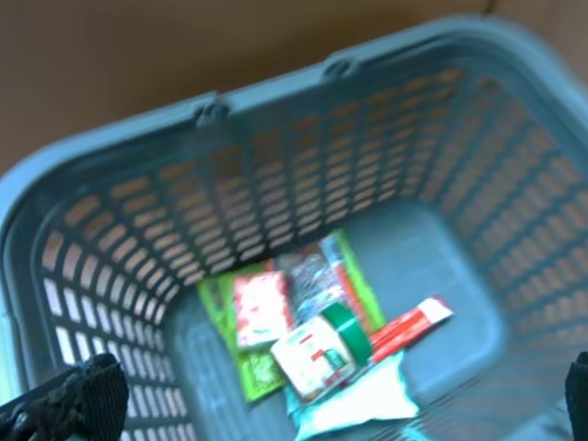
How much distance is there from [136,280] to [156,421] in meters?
0.127

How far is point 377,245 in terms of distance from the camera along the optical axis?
1.754 feet

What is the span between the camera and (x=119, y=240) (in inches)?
15.11

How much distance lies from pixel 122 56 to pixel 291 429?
38.7cm

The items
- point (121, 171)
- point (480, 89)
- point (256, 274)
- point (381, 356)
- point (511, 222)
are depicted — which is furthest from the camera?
point (256, 274)

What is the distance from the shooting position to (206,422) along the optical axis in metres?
0.462

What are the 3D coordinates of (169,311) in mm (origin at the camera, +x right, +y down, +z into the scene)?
(-132, 98, 499)

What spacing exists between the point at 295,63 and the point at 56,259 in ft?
0.977

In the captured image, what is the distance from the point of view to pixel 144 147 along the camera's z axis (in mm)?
324

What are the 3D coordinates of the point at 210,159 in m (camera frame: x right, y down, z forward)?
(-0.064, -0.048, 0.359)

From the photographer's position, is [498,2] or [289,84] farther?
[498,2]

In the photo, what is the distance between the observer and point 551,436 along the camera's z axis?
0.752 ft

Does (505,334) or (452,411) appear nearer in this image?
(452,411)

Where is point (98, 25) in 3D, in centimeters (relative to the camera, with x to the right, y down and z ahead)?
(-15.4, -15.5, 37.3)

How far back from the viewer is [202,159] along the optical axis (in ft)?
1.166

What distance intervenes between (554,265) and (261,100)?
0.997 feet

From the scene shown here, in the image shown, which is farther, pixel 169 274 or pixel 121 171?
pixel 169 274

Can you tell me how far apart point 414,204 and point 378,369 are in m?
0.211

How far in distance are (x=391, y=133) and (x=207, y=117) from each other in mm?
191

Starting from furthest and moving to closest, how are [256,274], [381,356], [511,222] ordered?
[256,274] → [381,356] → [511,222]

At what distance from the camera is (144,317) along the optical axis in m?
0.455

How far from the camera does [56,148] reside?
0.312 m

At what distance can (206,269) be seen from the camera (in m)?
0.494
